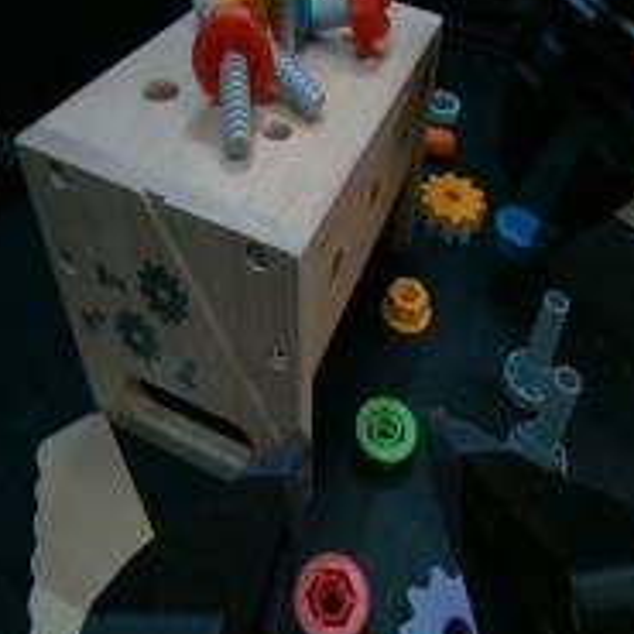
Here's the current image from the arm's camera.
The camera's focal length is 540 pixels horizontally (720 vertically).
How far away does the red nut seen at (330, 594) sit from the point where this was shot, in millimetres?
Roughly 226 mm.
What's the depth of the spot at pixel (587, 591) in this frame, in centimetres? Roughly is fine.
Roughly 6 cm.
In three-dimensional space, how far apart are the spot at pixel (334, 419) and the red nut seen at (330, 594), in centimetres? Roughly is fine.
Roughly 8 cm.
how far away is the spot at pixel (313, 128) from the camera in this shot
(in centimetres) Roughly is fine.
Roughly 22 cm.
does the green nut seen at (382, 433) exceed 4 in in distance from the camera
Yes.
